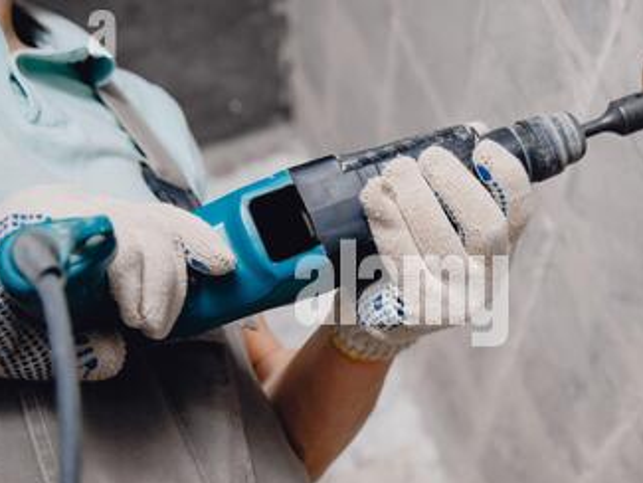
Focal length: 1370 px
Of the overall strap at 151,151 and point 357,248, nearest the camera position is point 357,248.
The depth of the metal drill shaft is 945 mm.
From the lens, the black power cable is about 784 mm away.
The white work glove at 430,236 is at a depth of 914 mm.
